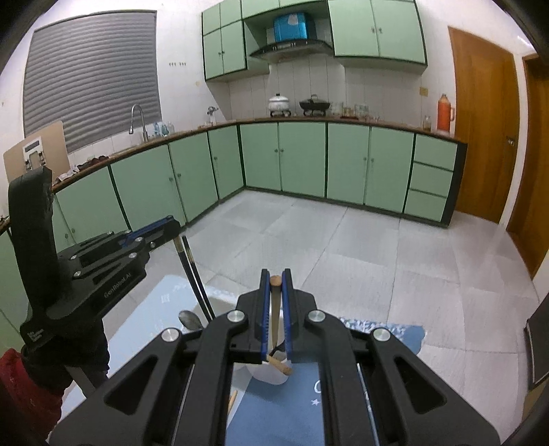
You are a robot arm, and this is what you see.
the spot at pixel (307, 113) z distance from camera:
1.87 metres
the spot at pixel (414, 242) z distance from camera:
1.32 metres
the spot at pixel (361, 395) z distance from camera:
0.04 metres
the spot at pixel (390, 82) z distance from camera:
1.47 metres
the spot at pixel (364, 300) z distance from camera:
0.98 metres
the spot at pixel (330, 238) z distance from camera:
1.47 metres
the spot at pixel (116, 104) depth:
1.26 metres
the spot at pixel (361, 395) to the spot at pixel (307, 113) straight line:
2.18 metres
